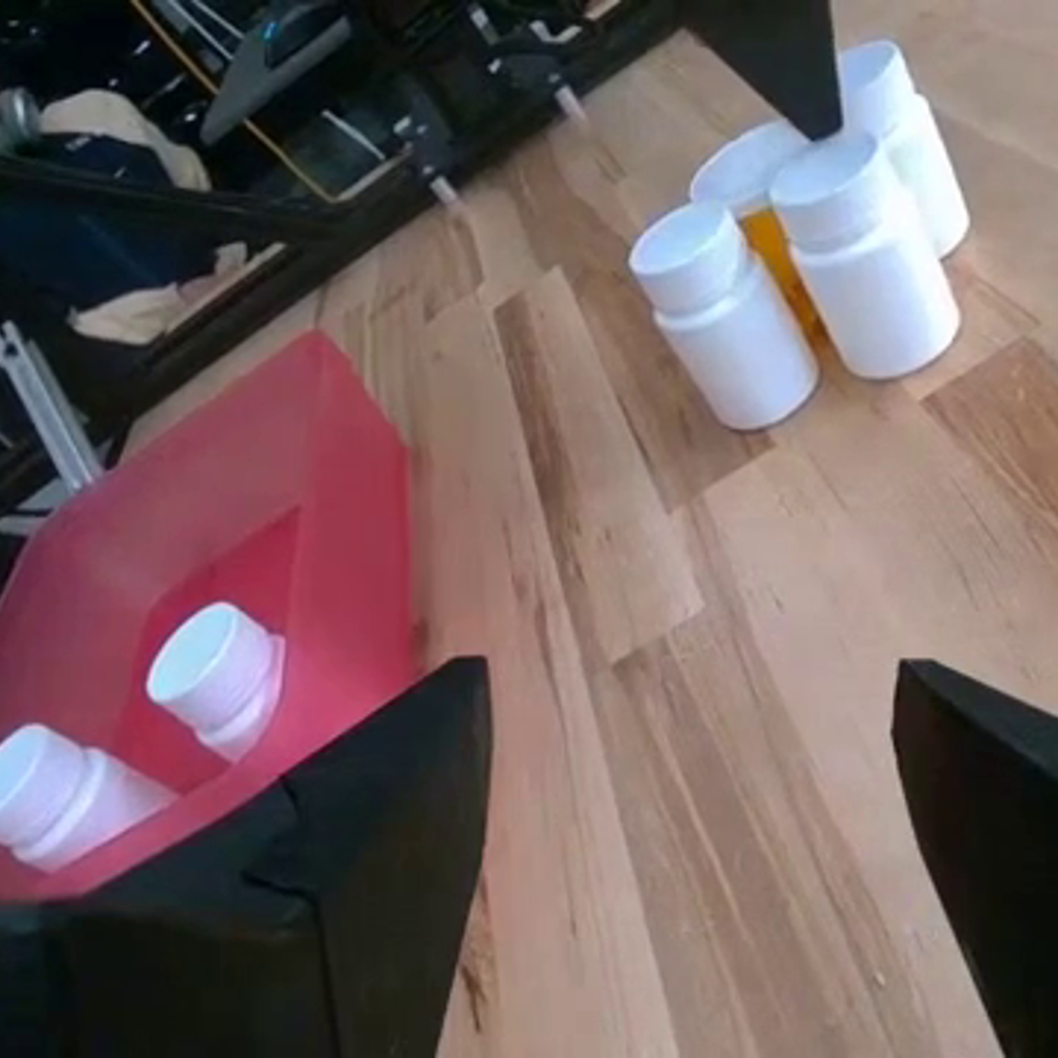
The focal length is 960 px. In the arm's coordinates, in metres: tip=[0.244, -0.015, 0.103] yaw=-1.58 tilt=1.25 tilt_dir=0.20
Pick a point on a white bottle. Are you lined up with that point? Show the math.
White bottle: at (871, 265)
Going straight down, the gripper lands at: (1011, 1032)
Offset right in the image: about 0.029 m (as if seen from straight overhead; perspective puts the point's pixel left of the landing spot)
Offset up in the image: about 0.197 m
Image right, in the arm's axes = (cos(yaw), sin(yaw)) = (cos(-1.58), sin(-1.58)) = (-0.009, -1.000)
Image up, in the arm's axes = (-sin(yaw), cos(yaw)) = (1.000, -0.009)
Move = offset right * image right + offset up * image up = 0.029 * (-0.009, -1.000) + 0.197 * (1.000, -0.009) = (0.197, -0.031) m
New position = tip + move = (0.244, -0.015) + (0.197, -0.031) = (0.441, -0.046) m
Distance to move = sqrt(0.197^2 + (-0.031)^2) = 0.199 m
Lined up (within 0.02 m)? 0.199 >= 0.02, so no
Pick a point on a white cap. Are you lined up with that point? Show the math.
White cap: at (689, 251)
Going straight down, the gripper lands at: (1011, 1032)
Offset right in the image: about -0.017 m
Offset up in the image: about 0.206 m
Image right, in the arm's axes = (cos(yaw), sin(yaw)) = (cos(-1.58), sin(-1.58)) = (-0.009, -1.000)
Image up, in the arm's axes = (-sin(yaw), cos(yaw)) = (1.000, -0.009)
Move = offset right * image right + offset up * image up = -0.017 * (-0.009, -1.000) + 0.206 * (1.000, -0.009) = (0.206, 0.015) m
New position = tip + move = (0.244, -0.015) + (0.206, 0.015) = (0.450, 0.000) m
Distance to move = sqrt(0.206^2 + 0.015^2) = 0.207 m
Lined up (within 0.02 m)? 0.207 >= 0.02, so no
